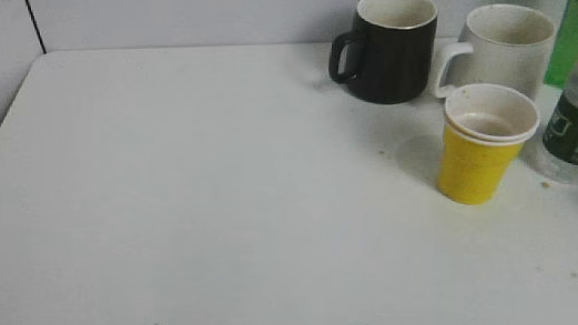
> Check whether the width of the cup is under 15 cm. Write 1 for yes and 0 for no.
1
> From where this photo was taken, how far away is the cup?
42.6 cm
